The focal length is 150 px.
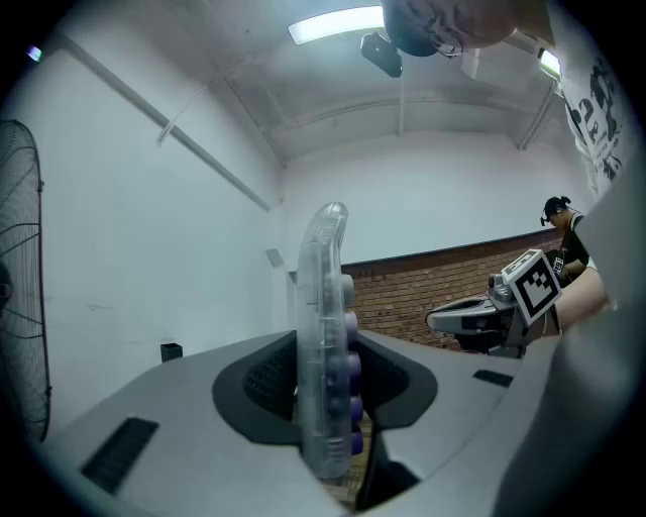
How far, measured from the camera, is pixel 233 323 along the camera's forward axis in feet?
3.63

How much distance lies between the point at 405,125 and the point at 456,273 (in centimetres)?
221.7

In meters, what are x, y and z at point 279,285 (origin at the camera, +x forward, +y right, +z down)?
(1.762, -0.531, 0.337)

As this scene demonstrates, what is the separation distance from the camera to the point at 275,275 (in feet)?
5.94

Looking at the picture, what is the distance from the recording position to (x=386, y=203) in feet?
5.53

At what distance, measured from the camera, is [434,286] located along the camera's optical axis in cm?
145.5

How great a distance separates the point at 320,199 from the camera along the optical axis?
6.426 ft

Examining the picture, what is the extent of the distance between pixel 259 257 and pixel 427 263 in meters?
1.87

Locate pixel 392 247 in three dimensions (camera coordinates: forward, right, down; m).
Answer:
(1.565, 0.739, -0.099)

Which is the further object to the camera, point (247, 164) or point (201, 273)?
point (247, 164)

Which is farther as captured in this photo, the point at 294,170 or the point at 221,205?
the point at 294,170

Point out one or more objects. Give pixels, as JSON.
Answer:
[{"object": "calculator", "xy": [325, 342]}]

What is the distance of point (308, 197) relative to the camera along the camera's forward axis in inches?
79.53

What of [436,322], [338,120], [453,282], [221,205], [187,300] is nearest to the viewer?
[436,322]

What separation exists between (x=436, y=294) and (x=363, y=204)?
1.33 metres

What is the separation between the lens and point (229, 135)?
1.19 metres

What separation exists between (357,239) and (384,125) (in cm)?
184.3

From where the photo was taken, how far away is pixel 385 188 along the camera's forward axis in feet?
5.68
